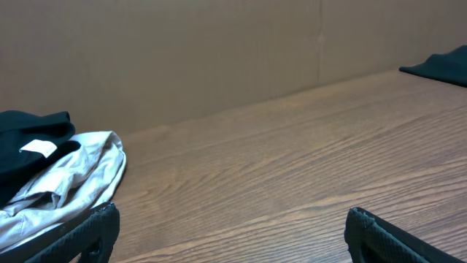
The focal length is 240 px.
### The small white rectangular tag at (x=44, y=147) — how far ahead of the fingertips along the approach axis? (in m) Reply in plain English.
The remaining forward travel before the fingers are even with the small white rectangular tag at (x=44, y=147) is 0.213 m.

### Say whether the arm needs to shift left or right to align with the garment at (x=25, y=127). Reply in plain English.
With respect to the fingers, the garment at (x=25, y=127) is located on the left.

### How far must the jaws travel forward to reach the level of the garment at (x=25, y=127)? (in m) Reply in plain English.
Measured along the approach axis, the fingertips are short of the garment at (x=25, y=127) by 0.268 m.

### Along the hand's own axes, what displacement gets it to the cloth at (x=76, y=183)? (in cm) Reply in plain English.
The hand-frame displacement from the fingertips to the cloth at (x=76, y=183) is 23.8 cm left, 15.5 cm down and 21.4 cm forward.

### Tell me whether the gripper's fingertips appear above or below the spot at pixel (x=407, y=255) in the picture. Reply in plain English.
In the picture, the gripper's fingertips are above the spot at pixel (x=407, y=255).

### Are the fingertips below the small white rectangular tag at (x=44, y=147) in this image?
Yes.

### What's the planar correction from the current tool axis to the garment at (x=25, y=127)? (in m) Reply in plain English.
To line the gripper up with the garment at (x=25, y=127) in its own frame, it should move 0.334 m left and 0.086 m down.

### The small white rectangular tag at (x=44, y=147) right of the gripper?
no

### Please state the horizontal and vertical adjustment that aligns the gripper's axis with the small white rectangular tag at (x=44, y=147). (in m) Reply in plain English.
The alignment correction needed for the small white rectangular tag at (x=44, y=147) in the gripper frame is 0.264 m left and 0.091 m down.

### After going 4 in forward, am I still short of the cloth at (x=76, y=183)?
yes

